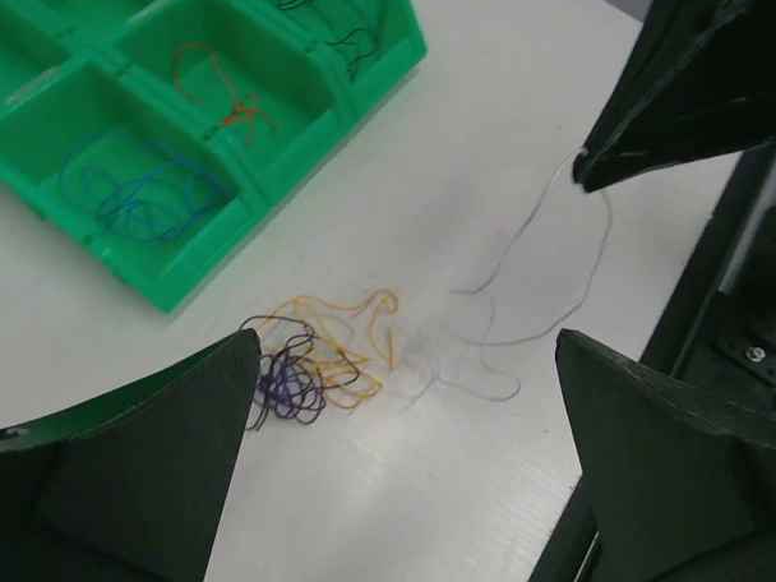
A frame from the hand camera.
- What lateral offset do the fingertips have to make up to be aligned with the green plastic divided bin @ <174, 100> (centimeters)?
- 18.3 cm to the left, roughly.
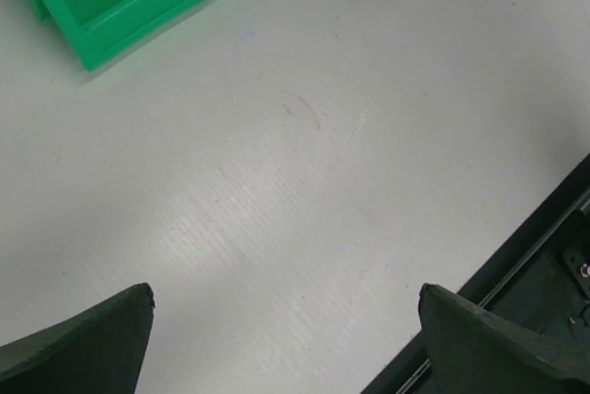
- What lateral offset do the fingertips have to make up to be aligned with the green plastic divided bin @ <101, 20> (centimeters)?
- 12.4 cm to the left, roughly.
